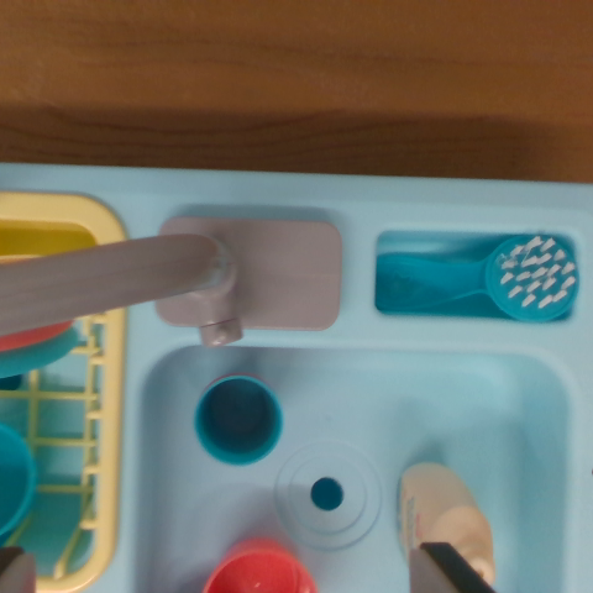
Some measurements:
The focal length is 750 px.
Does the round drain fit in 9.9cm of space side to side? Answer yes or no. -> yes
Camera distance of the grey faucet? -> 18.7cm
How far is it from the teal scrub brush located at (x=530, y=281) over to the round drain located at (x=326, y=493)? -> 15.7cm
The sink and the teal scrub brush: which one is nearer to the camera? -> the teal scrub brush
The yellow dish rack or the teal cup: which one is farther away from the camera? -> the teal cup
